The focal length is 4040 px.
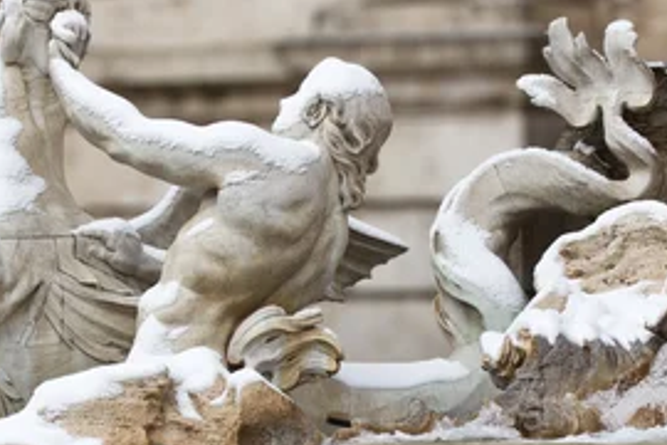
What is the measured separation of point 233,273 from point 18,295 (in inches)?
32.5

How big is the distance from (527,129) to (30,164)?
710 centimetres

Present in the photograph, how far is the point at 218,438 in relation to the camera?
1211 centimetres

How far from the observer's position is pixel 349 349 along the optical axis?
2023 cm

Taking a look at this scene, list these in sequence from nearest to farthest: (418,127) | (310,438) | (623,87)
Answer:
(310,438), (623,87), (418,127)

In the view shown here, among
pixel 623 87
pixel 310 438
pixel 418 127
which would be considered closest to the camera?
pixel 310 438

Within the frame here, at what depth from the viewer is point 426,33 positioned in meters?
20.2

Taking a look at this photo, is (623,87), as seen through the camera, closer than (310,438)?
No

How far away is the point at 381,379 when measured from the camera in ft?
44.2

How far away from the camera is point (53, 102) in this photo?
13556 millimetres

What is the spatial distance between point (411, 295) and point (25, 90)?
6880 mm

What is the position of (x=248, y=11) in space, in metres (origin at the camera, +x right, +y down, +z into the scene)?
(-0.46, -1.14, 21.74)

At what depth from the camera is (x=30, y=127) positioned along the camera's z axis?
13.5m

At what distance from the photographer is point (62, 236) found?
13.4 meters

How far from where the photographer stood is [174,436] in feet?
39.8

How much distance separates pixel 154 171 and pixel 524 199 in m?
1.81

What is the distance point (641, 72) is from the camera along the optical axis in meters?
14.3

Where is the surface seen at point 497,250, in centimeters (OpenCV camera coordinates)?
(58, 10, 1425)

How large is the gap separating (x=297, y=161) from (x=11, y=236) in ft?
3.52

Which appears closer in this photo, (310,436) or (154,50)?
(310,436)

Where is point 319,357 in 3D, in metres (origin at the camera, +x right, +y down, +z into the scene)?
(-0.04, 0.43, 12.96)

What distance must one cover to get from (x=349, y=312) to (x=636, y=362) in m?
7.26
